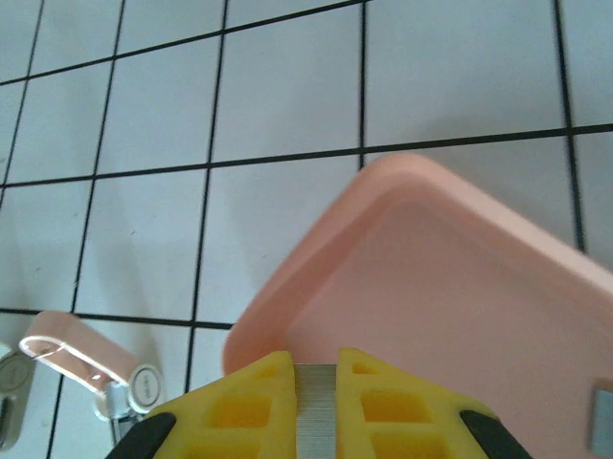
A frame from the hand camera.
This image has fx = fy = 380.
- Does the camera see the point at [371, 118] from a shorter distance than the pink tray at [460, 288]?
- No
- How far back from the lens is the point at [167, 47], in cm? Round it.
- 28 centimeters
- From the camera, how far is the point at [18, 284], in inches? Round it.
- 11 inches
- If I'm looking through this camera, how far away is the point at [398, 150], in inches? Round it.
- 8 inches
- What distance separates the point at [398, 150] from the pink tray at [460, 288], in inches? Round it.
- 3 inches
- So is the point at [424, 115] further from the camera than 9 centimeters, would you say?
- Yes
